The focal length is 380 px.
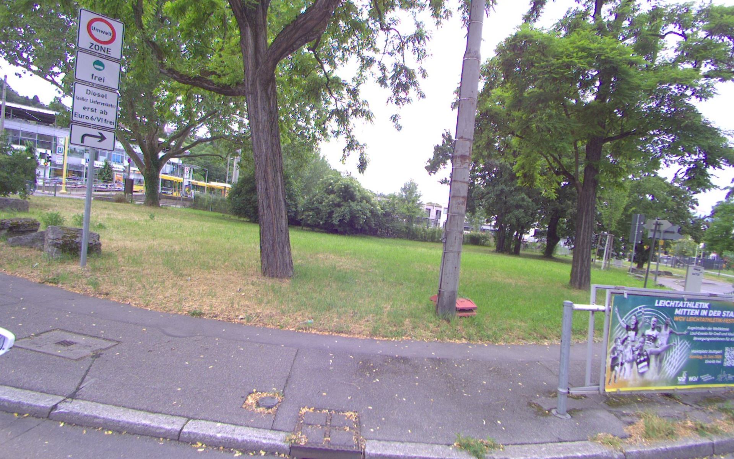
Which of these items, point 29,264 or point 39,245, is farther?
point 39,245

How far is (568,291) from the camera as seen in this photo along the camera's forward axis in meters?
9.97

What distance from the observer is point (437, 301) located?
6.20 m

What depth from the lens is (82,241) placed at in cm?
668

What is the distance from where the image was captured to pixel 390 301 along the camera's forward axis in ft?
21.8

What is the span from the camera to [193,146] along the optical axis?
24.4 meters

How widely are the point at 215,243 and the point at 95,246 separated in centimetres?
413

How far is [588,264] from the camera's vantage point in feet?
35.6

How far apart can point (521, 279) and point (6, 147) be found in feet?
63.4

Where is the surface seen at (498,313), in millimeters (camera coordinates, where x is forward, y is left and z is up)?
(6320, -2180, -1188)

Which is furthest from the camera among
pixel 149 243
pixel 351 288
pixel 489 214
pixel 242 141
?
pixel 489 214

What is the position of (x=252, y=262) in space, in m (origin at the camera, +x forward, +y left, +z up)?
(8.53, 2.62, -0.51)

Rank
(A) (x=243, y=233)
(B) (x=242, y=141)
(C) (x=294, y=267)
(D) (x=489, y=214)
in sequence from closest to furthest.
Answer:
(C) (x=294, y=267)
(A) (x=243, y=233)
(B) (x=242, y=141)
(D) (x=489, y=214)

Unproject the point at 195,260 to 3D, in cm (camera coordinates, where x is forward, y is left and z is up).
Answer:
(781, 359, -41)

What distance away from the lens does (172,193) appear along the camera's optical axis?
1822 inches

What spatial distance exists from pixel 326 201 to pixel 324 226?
4.19m

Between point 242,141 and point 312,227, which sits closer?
point 242,141

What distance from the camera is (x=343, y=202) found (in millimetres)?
23909

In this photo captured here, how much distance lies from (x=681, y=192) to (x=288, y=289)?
41.7 metres

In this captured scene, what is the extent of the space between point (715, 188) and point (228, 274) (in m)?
11.3

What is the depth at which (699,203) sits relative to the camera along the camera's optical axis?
120ft

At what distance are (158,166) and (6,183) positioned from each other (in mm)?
10088
